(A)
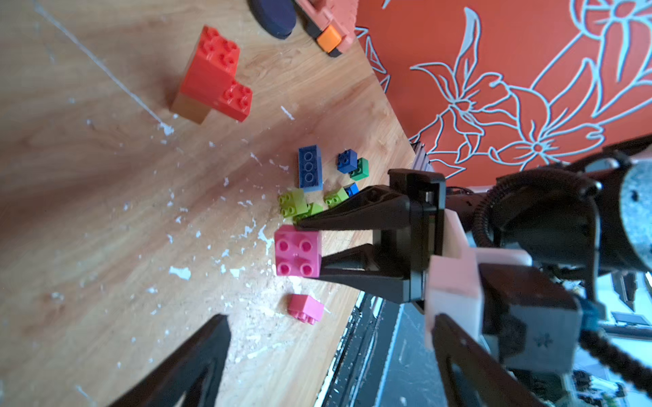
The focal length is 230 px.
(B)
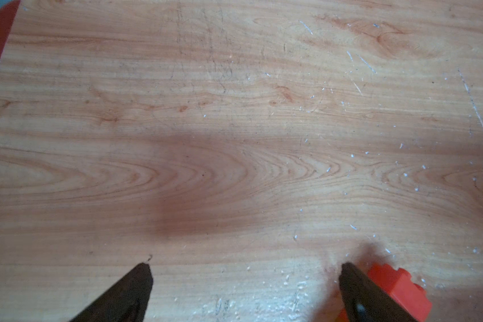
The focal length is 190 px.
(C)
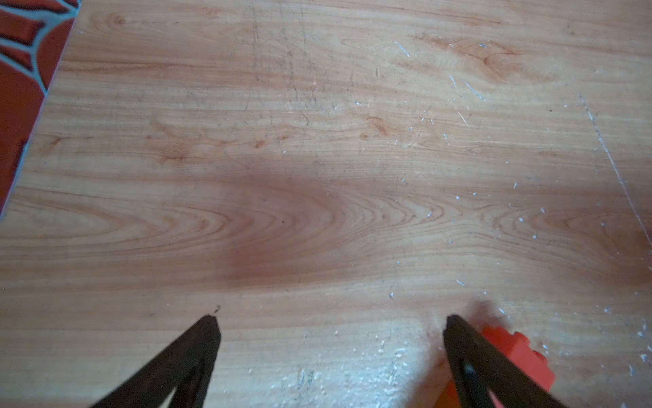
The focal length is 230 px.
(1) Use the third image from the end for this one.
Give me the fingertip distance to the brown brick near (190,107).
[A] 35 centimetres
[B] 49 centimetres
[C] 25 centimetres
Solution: [C]
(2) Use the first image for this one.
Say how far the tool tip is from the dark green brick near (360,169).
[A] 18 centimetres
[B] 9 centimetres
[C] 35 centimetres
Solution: [C]
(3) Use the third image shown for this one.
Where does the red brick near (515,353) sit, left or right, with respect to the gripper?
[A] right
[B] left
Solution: [A]
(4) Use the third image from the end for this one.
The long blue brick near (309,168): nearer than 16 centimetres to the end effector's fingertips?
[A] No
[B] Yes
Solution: [A]
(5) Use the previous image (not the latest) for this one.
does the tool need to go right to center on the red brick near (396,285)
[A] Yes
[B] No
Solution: [A]
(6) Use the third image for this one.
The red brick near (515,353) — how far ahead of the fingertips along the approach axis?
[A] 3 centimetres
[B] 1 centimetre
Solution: [A]
